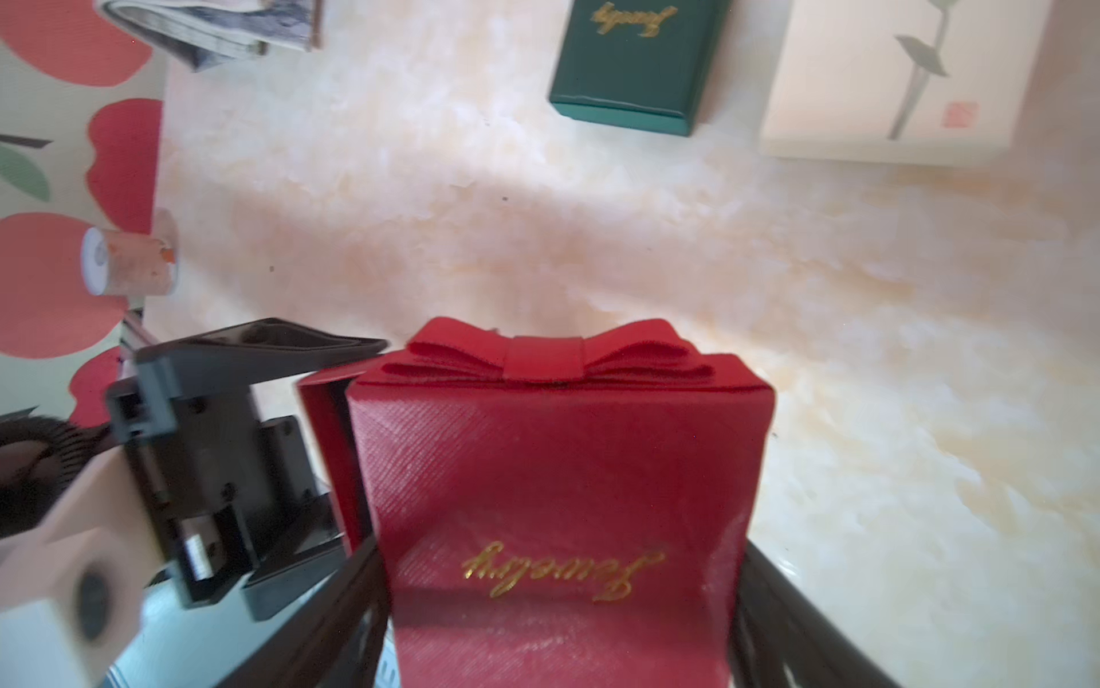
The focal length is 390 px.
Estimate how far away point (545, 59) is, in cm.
26.4
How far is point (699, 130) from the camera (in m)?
0.225
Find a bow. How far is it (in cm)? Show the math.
Location: (452, 352)
Endpoints: (403, 349), (698, 352)
Apparent size = sqrt((698 - 403)^2 + (352 - 349)^2) = 295 px
Real size ≈ 6.0 cm
Depth = focal length * real size / apparent size = 390 * 6.0 / 295 = 7.9 cm
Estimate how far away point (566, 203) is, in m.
0.261
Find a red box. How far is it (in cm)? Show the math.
Location: (601, 440)
Endpoints: (368, 503), (752, 503)
Apparent size = 752 - 368 = 384 px
Real size ≈ 7.8 cm
Depth = focal length * real size / apparent size = 390 * 7.8 / 384 = 7.9 cm
